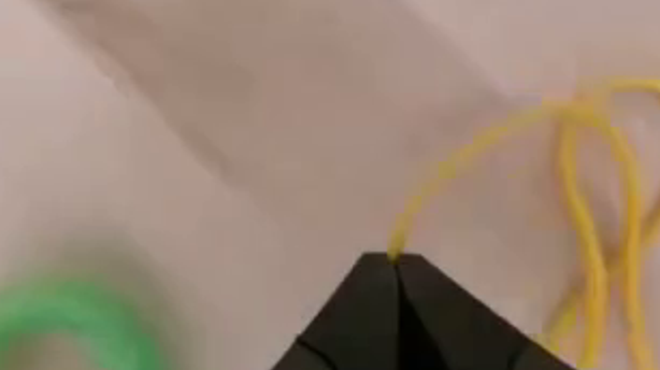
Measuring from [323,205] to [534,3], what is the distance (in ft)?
0.183

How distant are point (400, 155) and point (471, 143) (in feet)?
0.046

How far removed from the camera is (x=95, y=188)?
13.3 centimetres

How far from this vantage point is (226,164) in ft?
0.439

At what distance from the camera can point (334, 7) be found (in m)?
0.130

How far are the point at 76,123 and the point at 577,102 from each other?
9.6 centimetres

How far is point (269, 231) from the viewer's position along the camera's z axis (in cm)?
13.6

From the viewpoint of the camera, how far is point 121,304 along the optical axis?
0.137 metres

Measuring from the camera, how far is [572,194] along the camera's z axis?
13.8 cm

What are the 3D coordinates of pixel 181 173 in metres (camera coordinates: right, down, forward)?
(-0.028, -0.002, 0.134)

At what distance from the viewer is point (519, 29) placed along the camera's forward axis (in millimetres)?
132

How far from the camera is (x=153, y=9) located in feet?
0.421

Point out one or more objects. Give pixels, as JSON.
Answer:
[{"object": "green band", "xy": [59, 351]}, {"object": "thin yellow rubber band", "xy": [594, 149]}]

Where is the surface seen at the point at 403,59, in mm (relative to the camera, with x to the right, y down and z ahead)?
(14, -24, 132)
